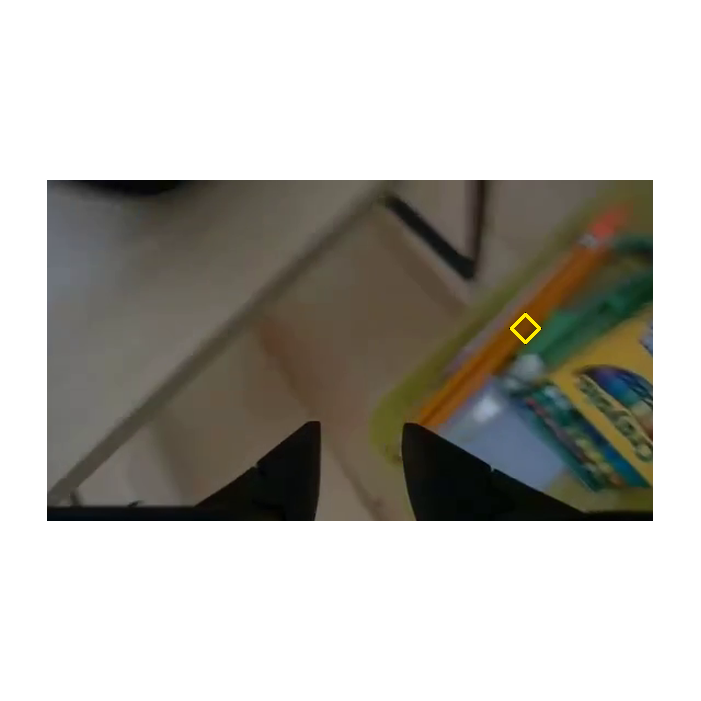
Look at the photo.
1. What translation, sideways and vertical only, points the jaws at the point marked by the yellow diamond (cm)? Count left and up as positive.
(-11.1, 1.0)
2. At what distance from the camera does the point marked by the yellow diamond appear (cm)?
22.6
